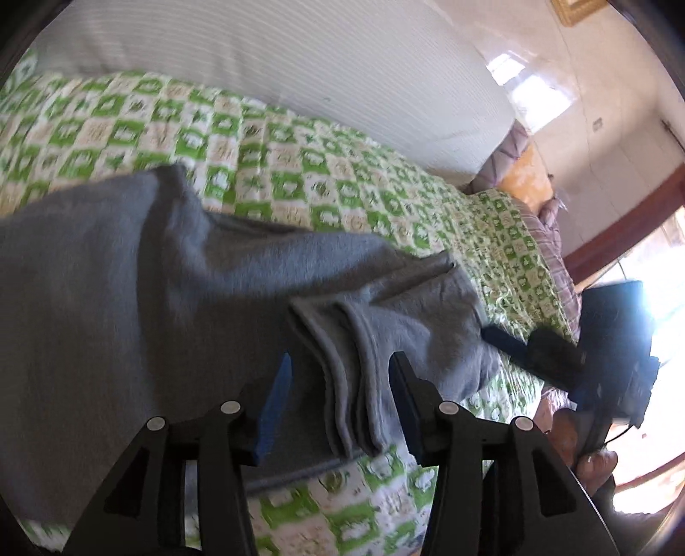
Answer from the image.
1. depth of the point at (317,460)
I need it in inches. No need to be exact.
about 6 inches
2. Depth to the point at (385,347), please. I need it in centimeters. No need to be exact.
about 17 centimeters
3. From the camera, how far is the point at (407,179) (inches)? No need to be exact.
about 17 inches
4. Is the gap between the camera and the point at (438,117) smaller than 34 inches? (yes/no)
yes
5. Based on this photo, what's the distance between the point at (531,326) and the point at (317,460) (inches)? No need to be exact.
about 22 inches
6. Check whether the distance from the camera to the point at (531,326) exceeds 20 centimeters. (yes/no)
yes
